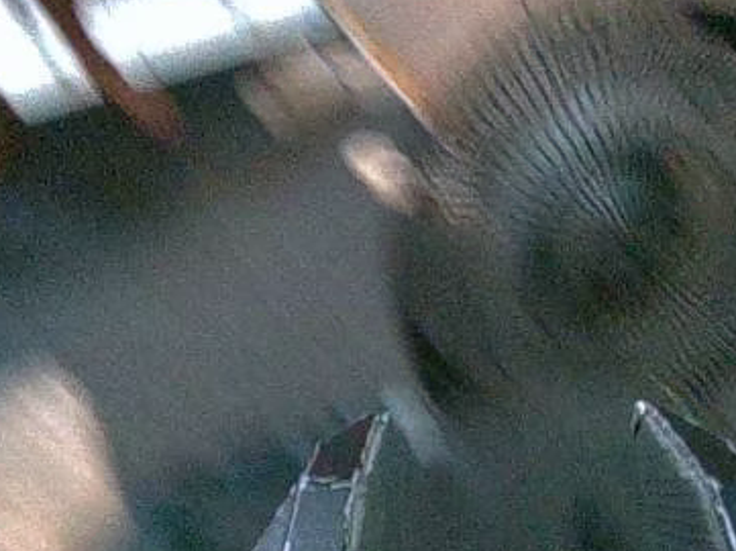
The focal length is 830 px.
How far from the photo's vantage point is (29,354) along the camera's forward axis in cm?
99.9

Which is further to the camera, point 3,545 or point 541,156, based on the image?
point 3,545

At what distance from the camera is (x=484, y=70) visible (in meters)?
0.496

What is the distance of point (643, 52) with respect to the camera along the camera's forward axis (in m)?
0.502

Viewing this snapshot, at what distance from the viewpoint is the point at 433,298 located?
512 mm

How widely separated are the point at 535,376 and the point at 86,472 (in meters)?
0.554

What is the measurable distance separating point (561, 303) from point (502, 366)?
58 millimetres

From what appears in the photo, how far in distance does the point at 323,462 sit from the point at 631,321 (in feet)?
1.612

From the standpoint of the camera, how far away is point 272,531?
84mm

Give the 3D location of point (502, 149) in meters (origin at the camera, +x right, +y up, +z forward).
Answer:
(0.082, 0.076, 0.510)

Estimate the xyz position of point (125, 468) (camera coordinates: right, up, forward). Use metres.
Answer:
(-0.256, -0.204, 0.879)

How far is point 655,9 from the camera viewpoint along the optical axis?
0.488m

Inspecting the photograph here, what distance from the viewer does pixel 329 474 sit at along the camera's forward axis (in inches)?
3.61

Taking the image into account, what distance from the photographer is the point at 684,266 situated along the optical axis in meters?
0.550

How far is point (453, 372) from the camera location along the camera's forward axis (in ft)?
1.694

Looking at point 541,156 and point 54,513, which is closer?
point 541,156

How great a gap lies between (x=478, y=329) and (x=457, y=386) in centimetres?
3.9

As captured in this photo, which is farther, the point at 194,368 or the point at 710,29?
the point at 194,368

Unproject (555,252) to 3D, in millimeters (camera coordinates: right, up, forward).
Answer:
(121, 15, 534)

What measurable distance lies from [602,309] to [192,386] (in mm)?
540

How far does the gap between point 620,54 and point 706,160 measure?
0.093 meters
